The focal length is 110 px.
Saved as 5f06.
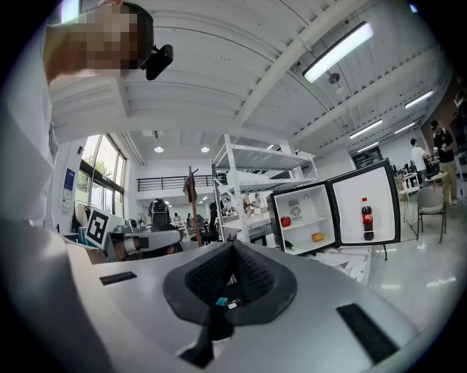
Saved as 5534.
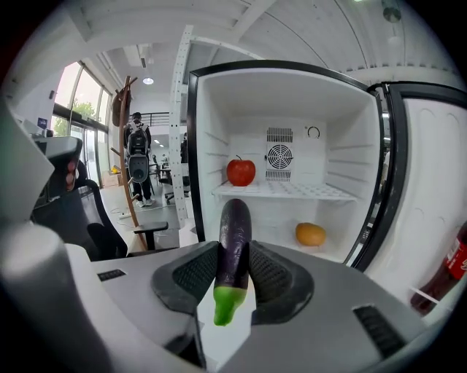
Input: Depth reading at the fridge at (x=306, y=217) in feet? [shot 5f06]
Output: 2.7
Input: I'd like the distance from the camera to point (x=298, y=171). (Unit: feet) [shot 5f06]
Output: 8.0
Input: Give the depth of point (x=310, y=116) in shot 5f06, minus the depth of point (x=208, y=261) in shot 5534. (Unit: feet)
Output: 6.5
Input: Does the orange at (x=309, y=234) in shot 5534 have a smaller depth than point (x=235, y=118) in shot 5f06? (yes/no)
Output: Yes
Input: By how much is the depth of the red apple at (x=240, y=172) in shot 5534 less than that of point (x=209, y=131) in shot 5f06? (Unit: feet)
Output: 5.2
